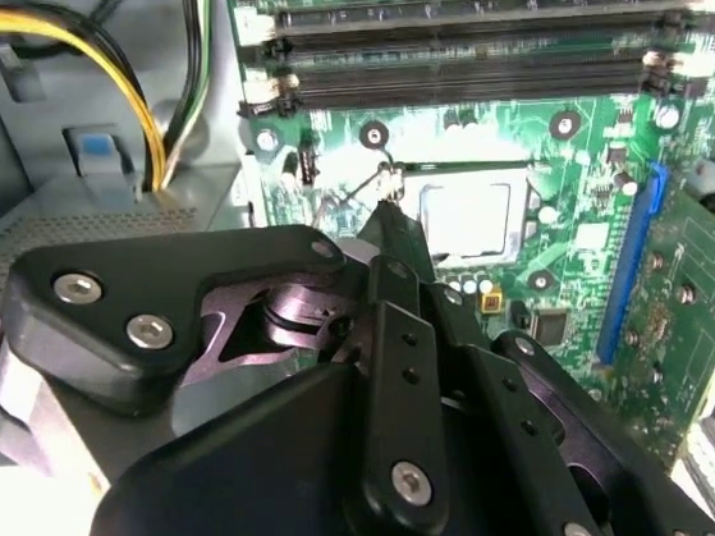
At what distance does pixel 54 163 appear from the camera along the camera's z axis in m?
0.223

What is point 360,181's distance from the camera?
0.215 metres

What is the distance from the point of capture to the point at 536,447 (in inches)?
3.22

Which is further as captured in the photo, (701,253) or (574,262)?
(574,262)

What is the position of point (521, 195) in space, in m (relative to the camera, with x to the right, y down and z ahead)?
(0.069, -0.031, 0.212)

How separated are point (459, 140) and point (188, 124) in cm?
10.6

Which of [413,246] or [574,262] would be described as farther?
[574,262]

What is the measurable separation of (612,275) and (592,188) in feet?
0.160

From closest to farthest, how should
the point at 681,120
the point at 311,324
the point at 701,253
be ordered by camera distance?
the point at 311,324, the point at 701,253, the point at 681,120

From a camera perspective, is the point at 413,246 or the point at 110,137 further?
the point at 110,137

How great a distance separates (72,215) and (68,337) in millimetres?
148

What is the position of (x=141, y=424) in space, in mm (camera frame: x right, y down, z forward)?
(-30, 22, 70)

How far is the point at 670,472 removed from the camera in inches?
7.96

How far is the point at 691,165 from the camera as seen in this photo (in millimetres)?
206

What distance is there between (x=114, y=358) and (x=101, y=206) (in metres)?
0.152

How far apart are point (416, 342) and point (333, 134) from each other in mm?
130

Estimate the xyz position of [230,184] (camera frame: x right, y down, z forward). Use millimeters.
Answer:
(-52, -34, 207)

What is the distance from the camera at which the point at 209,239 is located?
0.322ft

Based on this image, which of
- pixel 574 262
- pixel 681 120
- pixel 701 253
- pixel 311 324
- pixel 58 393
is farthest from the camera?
pixel 574 262

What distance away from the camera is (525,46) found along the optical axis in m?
0.182

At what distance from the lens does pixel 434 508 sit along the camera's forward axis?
0.205ft

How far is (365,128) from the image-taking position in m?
0.202

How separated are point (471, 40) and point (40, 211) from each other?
0.577 ft
